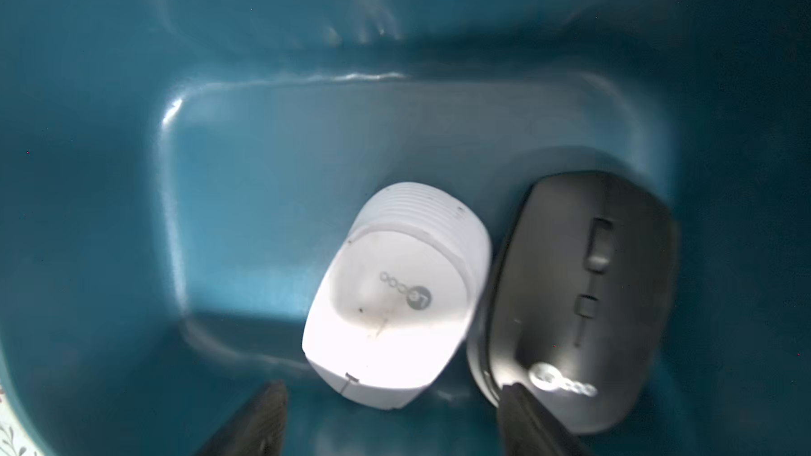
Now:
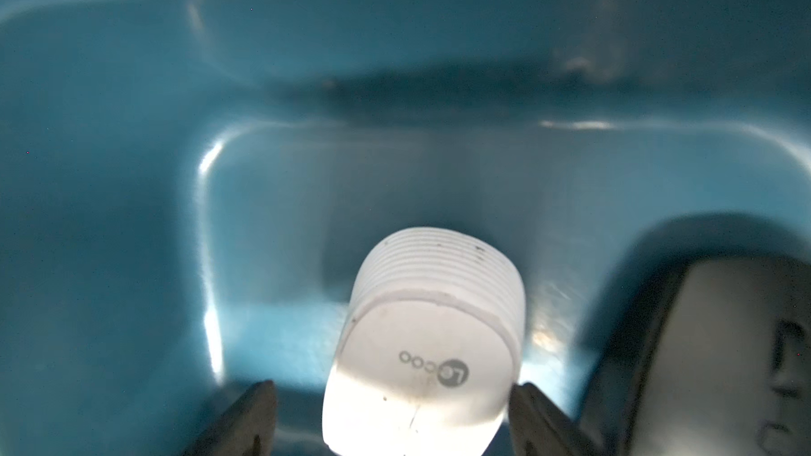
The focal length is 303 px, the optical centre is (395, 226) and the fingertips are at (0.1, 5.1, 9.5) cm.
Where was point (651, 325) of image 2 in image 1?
[509, 228]
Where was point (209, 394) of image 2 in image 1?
[174, 322]
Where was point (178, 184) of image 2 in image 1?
[146, 139]
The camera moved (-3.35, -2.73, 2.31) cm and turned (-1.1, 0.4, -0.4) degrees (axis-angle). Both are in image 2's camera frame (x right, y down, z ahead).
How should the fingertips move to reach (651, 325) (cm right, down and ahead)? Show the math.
In image 1: (509, 228)
Lens distortion: small
Corrected for the turn = (509, 228) rotated by (1.1, -0.4, 0.4) degrees = (507, 223)
Disparity in x = 507 - 651 = -144 px
Pixels from centre = 507 - 395 = 112 px
Depth = (focal length × move right - pixels from centre × move ahead) / disparity = (303 × (-3.35) - 112 × 2.31) / (-144) = (-1015.05 - 258.72) / (-144) = -1273.77 / (-144) = 8.8 cm
Right of the camera ≈ 7.5 cm
Down from the camera ≈ 2.7 cm
From the fingertips = (right, down, depth) - fingertips = (7.5, 2.7, 8.8) - (0.1, 5.1, 9.5) = (7.4, -2.4, -0.7) cm
Would closing now pinch that exact spot? no
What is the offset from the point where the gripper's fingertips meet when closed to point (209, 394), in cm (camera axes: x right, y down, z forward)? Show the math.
In image 1: (174, 322)
Lens distortion: small
Corrected for the turn = (174, 322) rotated by (1.1, -0.4, 0.4) degrees = (171, 315)
Disparity in y = 315 - 394 = -79 px
Pixels from centre = 315 - 226 = 89 px
Depth = (focal length × move down - pixels from centre × move ahead) / disparity = (303 × (-2.73) - 89 × 2.31) / (-79) = (-827.19 - 205.59) / (-79) = -1032.78 / (-79) = 13.1 cm
Right of the camera ≈ -8.1 cm
Down from the camera ≈ 6.9 cm
From the fingertips = (right, down, depth) - fingertips = (-8.1, 6.9, 13.1) - (0.1, 5.1, 9.5) = (-8.2, 1.8, 3.6) cm
Would closing now pinch that exact spot? no
